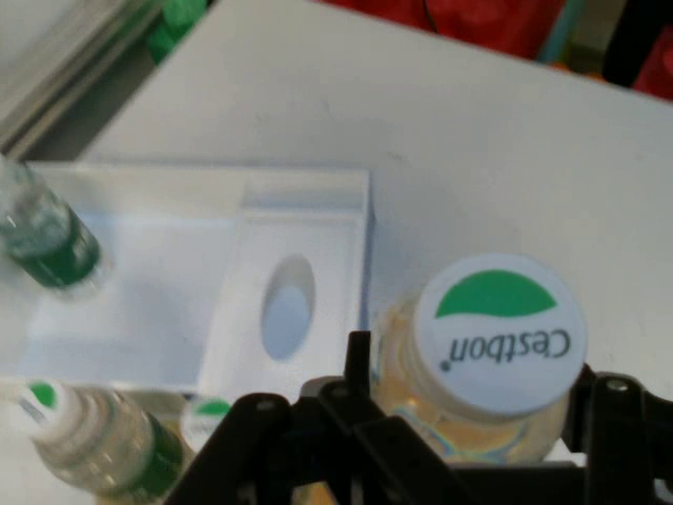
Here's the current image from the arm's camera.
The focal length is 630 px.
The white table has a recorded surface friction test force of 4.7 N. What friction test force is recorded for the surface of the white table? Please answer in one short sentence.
The recorded friction test force is 4.7 N.

Find the real distance, not the image one, between the box seen at (210, 284) and the spot at pixel (471, 468).
18.7 inches

Which is closest to the camera between the spot at pixel (306, 159) and the spot at pixel (113, 31)?
the spot at pixel (306, 159)

The spot at pixel (67, 17) and the spot at pixel (366, 161): which one is nearer to the camera?
the spot at pixel (366, 161)

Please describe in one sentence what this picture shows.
A black gripper is positioned around a bottle with a white and green cap above a white table, with a white tray-like container and other bottles nearby.

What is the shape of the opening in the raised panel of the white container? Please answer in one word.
Oval

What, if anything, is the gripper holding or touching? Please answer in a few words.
A bottle with a Cestbon cap

